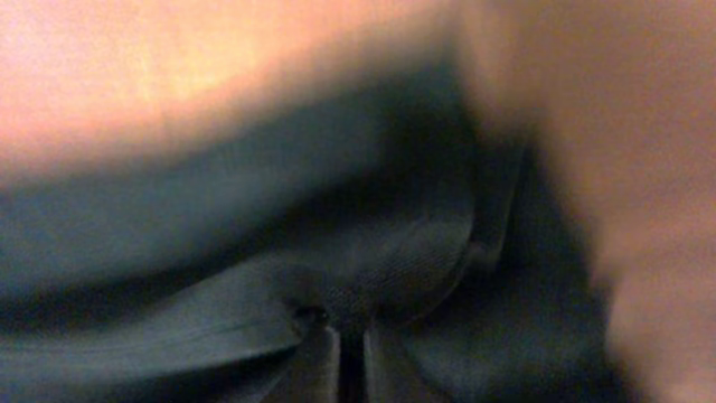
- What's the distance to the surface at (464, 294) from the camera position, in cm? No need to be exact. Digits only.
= 16
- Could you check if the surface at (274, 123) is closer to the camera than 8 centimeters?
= no
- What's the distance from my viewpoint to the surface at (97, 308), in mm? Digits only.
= 173
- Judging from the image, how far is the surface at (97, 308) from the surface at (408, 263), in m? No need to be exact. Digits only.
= 0.15
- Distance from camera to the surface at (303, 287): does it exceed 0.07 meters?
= yes
